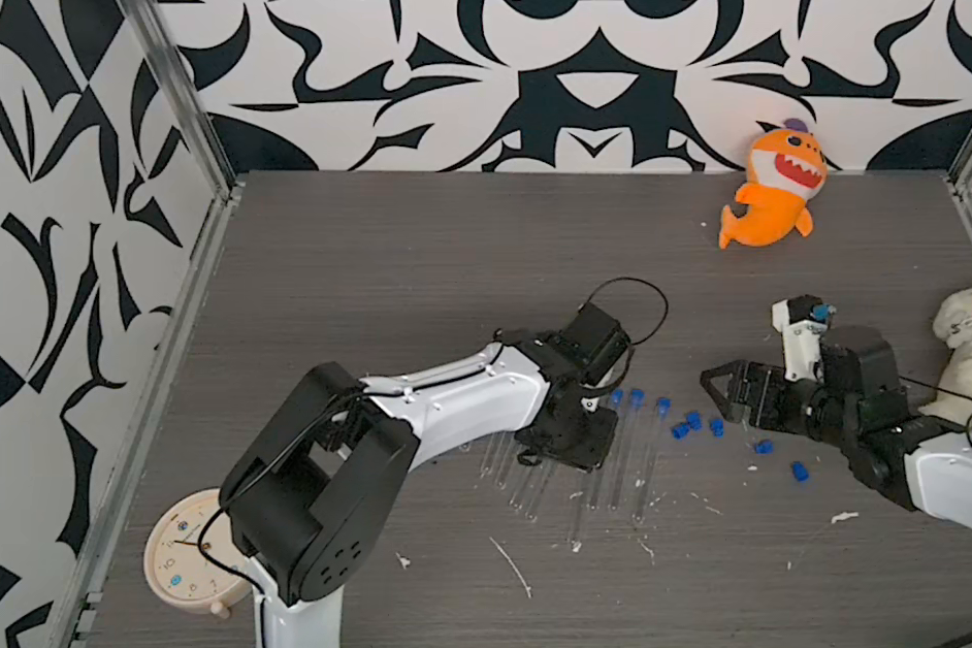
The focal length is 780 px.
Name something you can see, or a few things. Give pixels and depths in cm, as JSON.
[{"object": "orange shark plush toy", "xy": [785, 167], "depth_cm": 114.2}]
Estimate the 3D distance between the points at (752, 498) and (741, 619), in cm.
13.8
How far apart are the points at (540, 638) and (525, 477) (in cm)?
17.2
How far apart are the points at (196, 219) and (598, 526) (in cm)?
81.0
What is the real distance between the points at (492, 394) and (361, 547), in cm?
14.8
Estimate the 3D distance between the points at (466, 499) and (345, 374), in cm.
41.9
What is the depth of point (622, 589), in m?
0.841
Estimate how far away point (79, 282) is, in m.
0.927
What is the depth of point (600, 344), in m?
0.758
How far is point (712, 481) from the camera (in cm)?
91.6
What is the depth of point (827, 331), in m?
0.748
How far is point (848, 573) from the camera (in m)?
0.854
